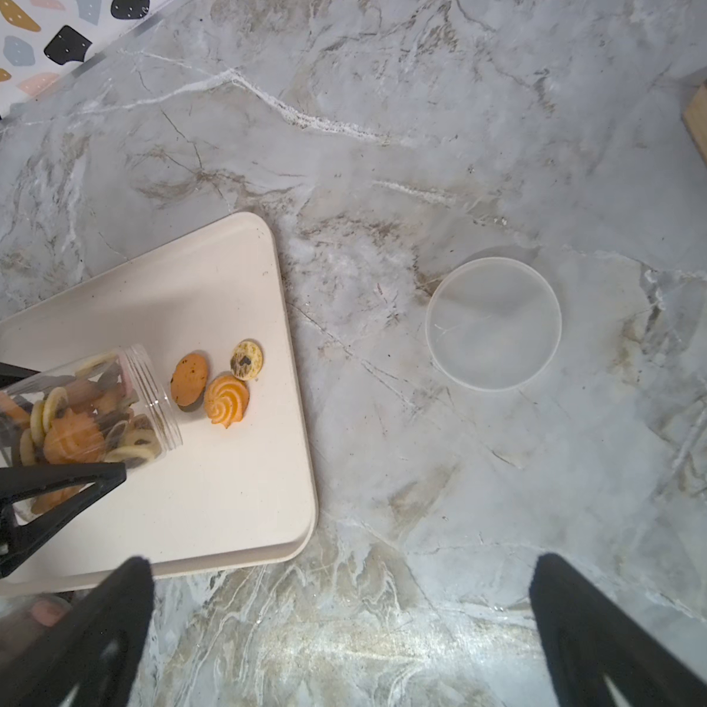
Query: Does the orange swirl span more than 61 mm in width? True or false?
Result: False
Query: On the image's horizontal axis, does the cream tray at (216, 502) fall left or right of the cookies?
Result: right
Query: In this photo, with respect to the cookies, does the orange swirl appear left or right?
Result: right
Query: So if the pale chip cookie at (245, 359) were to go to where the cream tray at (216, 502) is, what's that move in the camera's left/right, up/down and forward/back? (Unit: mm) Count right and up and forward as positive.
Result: [-23, -110, -5]
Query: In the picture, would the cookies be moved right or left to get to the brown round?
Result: right
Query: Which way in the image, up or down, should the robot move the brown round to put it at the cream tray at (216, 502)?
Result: down
